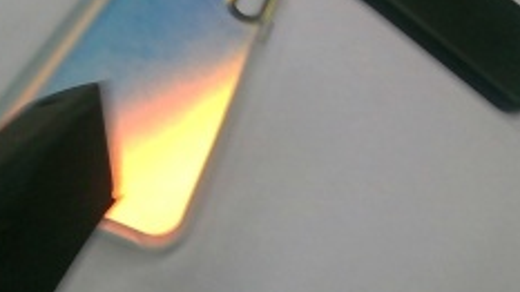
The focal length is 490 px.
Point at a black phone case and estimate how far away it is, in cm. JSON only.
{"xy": [472, 27], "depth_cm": 26.2}
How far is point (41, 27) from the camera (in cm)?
18.9
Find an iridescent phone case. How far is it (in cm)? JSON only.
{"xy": [159, 32], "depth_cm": 20.5}
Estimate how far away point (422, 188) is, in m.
0.21
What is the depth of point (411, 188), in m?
0.21
